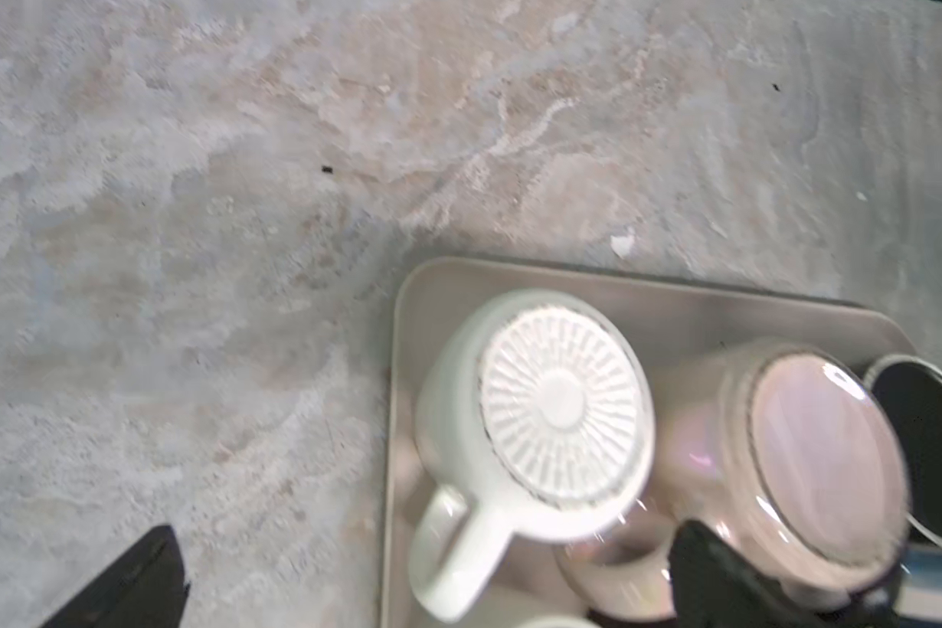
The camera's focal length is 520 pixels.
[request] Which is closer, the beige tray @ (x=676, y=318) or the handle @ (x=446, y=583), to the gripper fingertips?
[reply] closer: the handle
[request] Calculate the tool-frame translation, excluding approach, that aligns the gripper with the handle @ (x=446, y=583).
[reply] right by 8 mm, down by 97 mm
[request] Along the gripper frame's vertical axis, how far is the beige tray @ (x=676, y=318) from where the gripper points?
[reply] down by 104 mm
